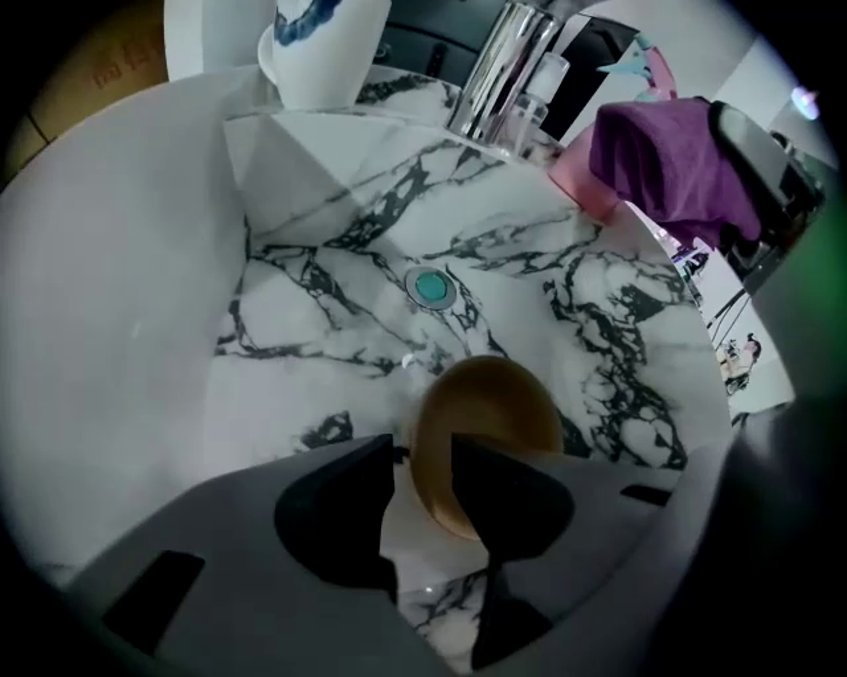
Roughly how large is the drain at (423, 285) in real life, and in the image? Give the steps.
Real span ~ 5.9 cm
Opposite edges: (405, 276), (455, 301)
Span in the image = sqrt((455 - 405)**2 + (301 - 276)**2) = 56 px
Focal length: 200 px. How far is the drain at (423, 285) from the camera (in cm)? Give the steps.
Distance = focal length * real span / span in the image = 200 * 5.9 / 56 = 21.1 cm
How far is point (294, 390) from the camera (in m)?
0.129
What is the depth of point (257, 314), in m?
0.141
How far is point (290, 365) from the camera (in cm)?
13.5
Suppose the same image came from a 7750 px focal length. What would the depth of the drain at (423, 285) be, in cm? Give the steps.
Distance = focal length * real span / span in the image = 7750 * 5.9 / 56 = 816.5 cm
